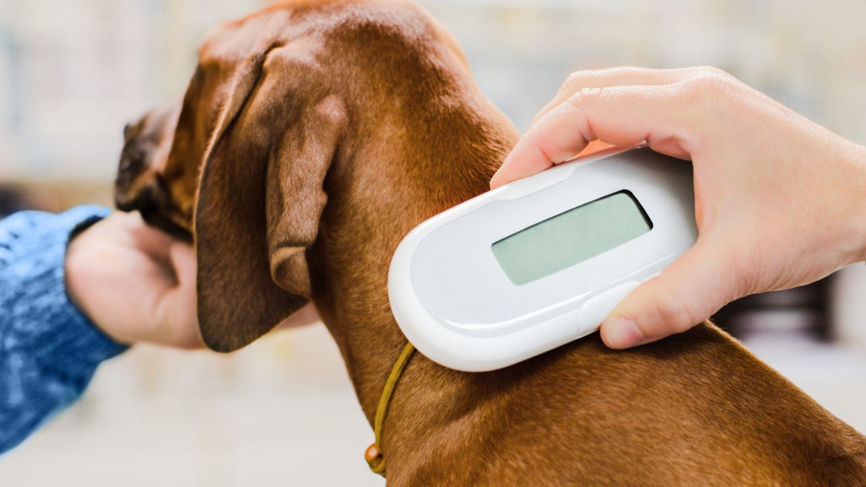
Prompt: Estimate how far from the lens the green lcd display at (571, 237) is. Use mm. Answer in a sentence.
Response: Along the camera's viewing axis, the green lcd display at (571, 237) is 439 mm out.

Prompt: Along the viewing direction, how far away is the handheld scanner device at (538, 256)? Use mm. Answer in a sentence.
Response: The handheld scanner device at (538, 256) sits 436 mm from the camera.

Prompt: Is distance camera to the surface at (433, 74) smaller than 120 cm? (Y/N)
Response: Y

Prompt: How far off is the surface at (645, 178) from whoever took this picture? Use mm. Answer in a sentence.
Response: The range from the camera to the surface at (645, 178) is 449 mm.

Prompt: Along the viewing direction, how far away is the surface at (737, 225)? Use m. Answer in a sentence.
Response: The camera is separated from the surface at (737, 225) by 0.422 m.

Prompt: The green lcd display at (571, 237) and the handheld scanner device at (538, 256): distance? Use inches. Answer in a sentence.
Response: A straight line from the green lcd display at (571, 237) to the handheld scanner device at (538, 256) would be 0.6 in long.

